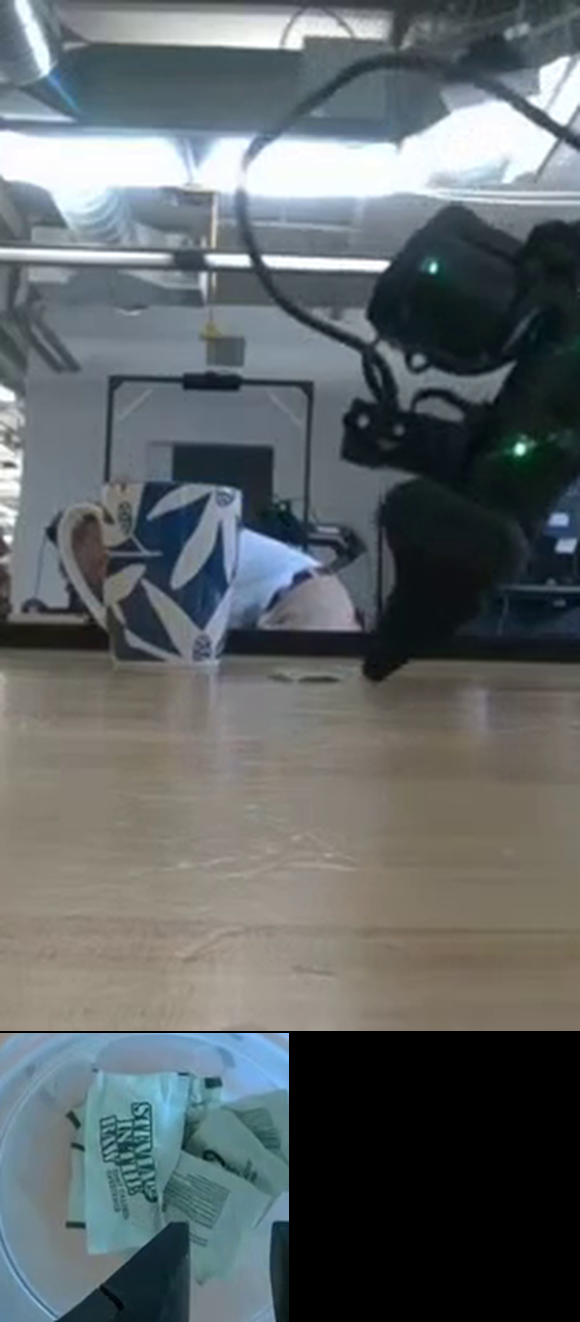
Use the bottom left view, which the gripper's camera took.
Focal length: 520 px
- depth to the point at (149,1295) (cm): 7.2
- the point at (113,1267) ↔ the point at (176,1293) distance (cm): 13.6
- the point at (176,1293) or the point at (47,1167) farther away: point at (47,1167)
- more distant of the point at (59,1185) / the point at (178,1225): point at (59,1185)
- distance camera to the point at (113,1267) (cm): 21.2
